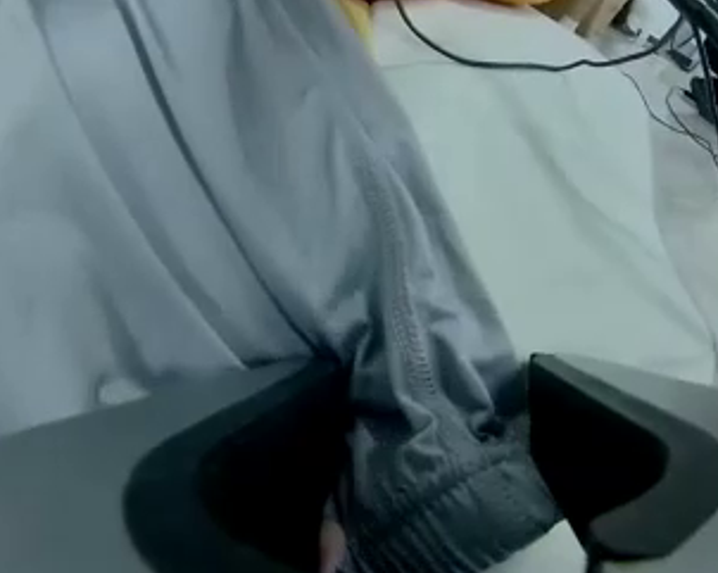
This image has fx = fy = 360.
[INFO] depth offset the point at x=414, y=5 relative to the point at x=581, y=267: 0.053 m
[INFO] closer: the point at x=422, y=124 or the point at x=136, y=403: the point at x=136, y=403
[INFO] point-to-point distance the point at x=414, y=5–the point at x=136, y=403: 0.239 m
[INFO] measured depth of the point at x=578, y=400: 0.071 m
